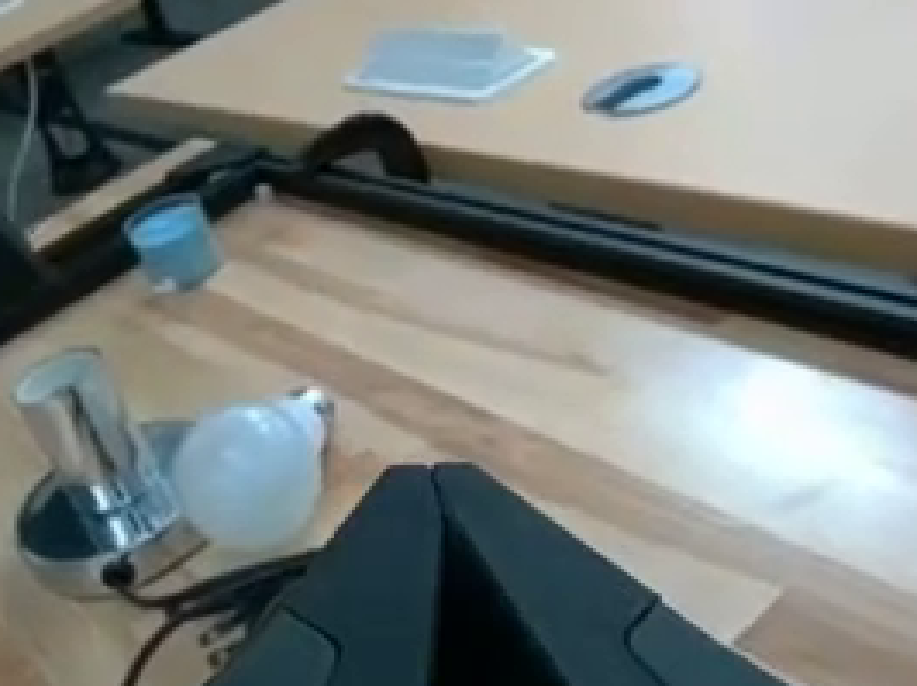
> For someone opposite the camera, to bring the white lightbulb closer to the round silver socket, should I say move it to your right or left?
right
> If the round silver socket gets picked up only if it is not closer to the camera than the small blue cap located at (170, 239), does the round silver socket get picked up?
no
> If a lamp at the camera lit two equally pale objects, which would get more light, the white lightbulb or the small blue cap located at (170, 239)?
the white lightbulb
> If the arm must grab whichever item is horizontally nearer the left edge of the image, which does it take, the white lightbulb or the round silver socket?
the round silver socket
